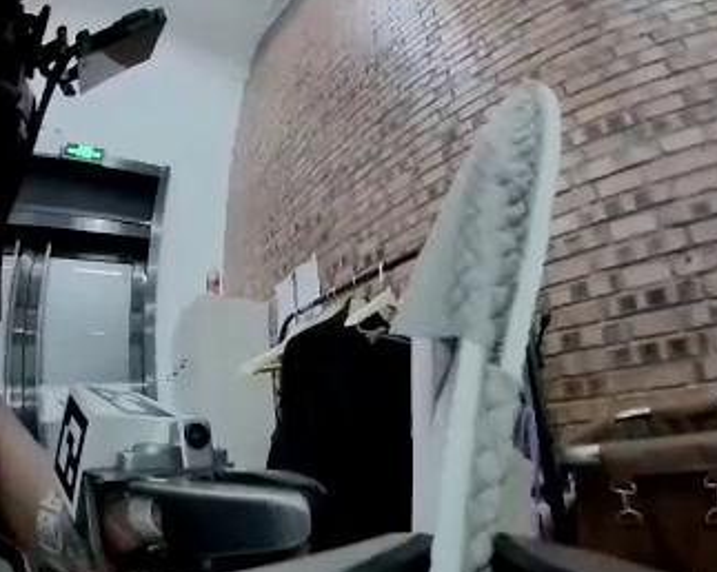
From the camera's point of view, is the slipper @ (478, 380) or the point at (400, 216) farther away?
the point at (400, 216)
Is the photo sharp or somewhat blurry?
Somewhat blurry
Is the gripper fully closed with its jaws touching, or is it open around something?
Open around something
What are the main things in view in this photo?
Light-coloured slippers, a rack with dark clothing and hangers, a brick wall, metal-framed doors, a green exit sign and a small camera-like device are in view.
